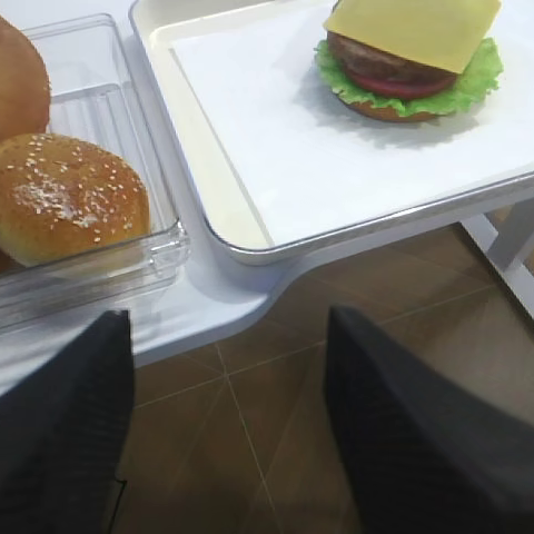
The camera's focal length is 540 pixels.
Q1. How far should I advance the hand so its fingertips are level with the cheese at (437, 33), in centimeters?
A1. 26

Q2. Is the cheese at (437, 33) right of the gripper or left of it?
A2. right

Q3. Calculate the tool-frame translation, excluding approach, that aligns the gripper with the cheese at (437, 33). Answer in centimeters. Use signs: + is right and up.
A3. 13, 7

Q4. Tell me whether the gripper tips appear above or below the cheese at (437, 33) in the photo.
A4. below

